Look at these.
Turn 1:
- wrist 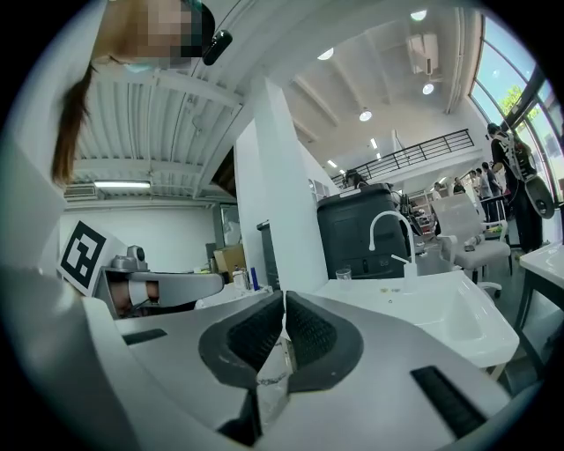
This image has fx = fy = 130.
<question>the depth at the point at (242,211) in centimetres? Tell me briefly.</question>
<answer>I'd say 156.1 cm.</answer>
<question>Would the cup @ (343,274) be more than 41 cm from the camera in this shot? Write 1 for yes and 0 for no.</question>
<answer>1</answer>
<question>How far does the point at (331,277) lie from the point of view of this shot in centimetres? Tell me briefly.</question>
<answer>It's about 86.0 cm away.</answer>
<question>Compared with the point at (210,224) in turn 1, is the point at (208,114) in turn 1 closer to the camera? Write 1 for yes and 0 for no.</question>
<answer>1</answer>
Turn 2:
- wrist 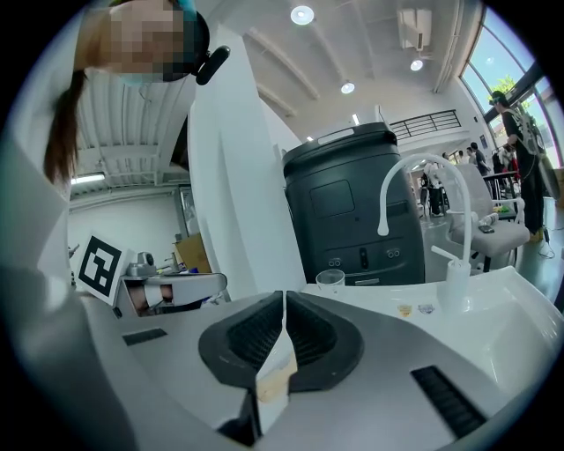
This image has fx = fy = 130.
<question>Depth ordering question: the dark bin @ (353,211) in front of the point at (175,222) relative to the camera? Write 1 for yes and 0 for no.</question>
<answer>1</answer>
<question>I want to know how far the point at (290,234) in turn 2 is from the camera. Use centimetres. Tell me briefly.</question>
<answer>Roughly 51.1 cm from the viewpoint.</answer>
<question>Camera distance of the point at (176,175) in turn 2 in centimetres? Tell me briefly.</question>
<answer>Maybe 244.8 cm.</answer>
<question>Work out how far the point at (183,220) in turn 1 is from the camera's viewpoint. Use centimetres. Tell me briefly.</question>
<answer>Its depth is about 322.5 cm.</answer>
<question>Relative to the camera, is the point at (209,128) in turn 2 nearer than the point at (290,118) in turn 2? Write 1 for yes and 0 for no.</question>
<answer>1</answer>
